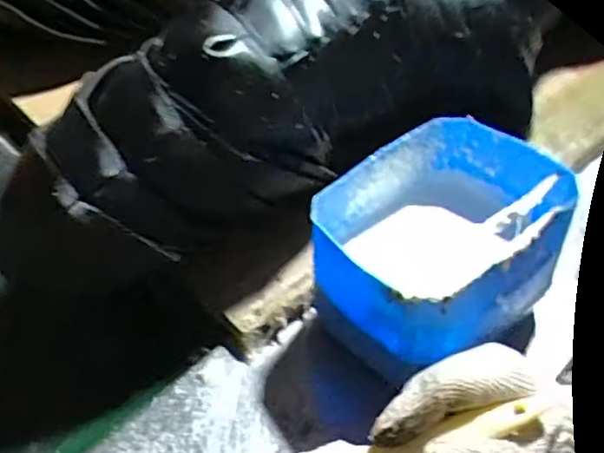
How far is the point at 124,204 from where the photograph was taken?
45.0 centimetres

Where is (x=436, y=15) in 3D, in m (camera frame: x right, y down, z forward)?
(0.125, -0.196, 0.581)

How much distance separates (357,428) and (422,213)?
195 mm

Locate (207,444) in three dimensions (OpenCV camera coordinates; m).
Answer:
(-0.069, 0.161, 0.462)

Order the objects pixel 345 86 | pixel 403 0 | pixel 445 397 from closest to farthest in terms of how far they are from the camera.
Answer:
1. pixel 445 397
2. pixel 345 86
3. pixel 403 0

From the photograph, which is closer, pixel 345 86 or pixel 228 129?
pixel 228 129

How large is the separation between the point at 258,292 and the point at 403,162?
0.562 ft

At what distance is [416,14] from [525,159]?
0.550 feet

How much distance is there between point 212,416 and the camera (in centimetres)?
47.9

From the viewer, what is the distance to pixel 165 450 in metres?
0.460

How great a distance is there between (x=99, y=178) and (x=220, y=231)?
0.341ft

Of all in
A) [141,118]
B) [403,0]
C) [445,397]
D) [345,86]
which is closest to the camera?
[445,397]

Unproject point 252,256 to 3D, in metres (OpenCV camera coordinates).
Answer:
(-0.042, 0.026, 0.538)

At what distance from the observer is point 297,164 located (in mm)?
517

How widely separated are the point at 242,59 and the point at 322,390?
0.856ft

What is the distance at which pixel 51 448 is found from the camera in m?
0.480

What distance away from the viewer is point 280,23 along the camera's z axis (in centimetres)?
50.2

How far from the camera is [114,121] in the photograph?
45.3 centimetres

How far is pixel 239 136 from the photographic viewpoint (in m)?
0.464

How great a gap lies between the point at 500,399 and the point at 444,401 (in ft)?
0.100

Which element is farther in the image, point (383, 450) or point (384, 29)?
point (384, 29)

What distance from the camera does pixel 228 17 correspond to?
47.6 centimetres
